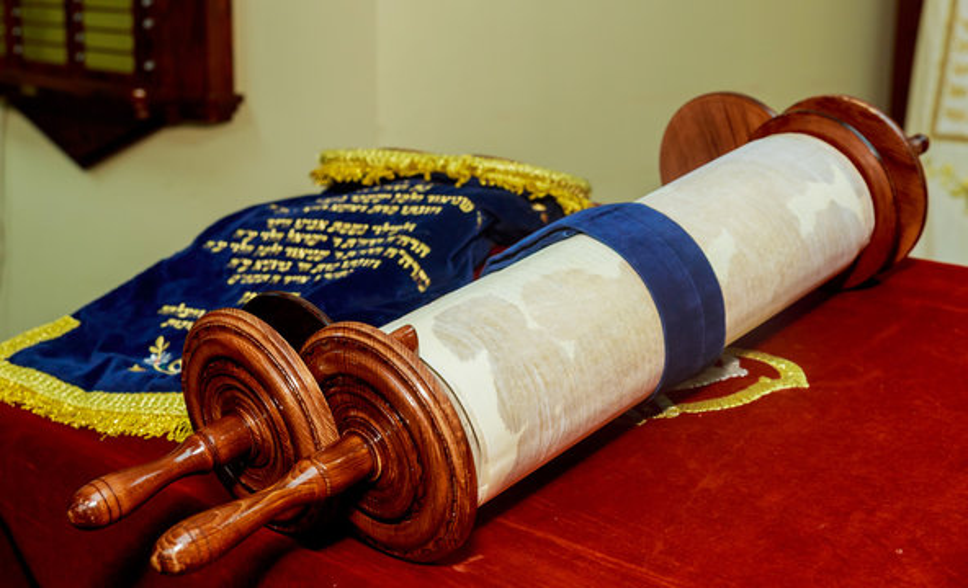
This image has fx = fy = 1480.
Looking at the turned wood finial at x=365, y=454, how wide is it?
About 15.7cm.
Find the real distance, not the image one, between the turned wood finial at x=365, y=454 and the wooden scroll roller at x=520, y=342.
About 14.7cm.
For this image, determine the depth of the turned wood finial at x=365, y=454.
About 97.4cm.
